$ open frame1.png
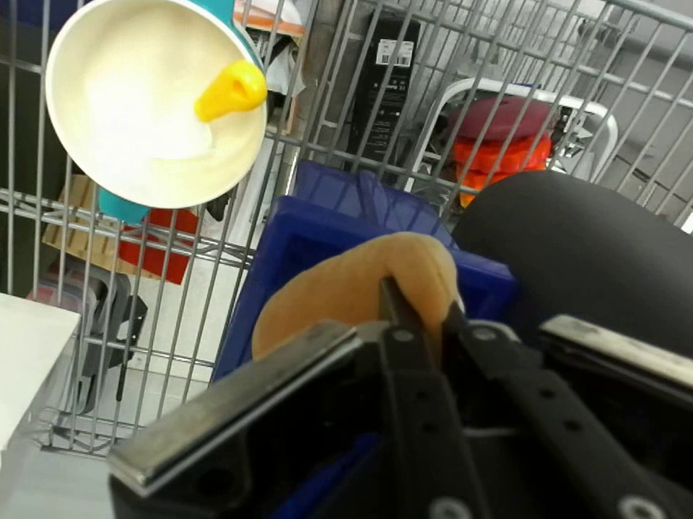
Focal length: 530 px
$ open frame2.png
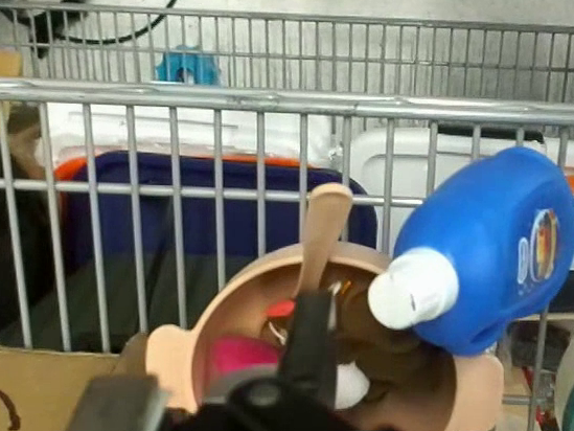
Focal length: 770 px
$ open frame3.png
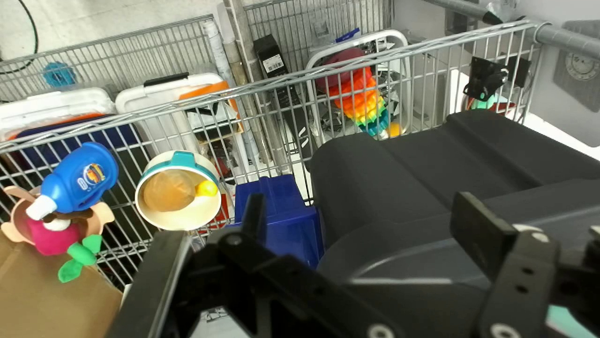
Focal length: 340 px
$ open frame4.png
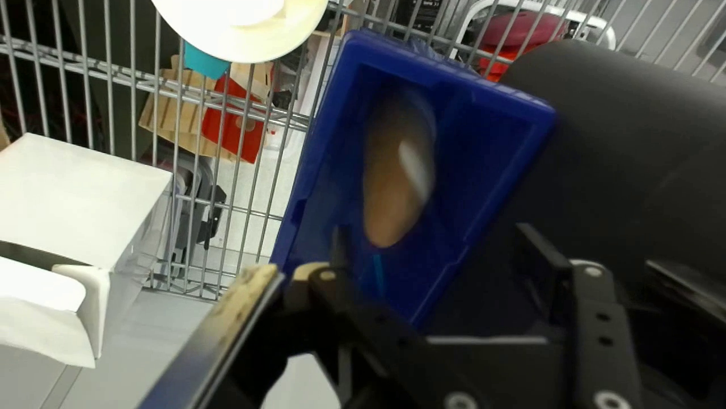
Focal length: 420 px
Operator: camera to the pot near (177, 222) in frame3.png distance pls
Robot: around 58.1 cm
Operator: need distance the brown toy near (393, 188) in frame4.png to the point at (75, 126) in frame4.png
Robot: around 35.1 cm
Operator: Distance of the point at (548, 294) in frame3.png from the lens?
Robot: around 8.4 cm
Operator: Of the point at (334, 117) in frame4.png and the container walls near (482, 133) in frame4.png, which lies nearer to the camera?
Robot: the point at (334, 117) in frame4.png
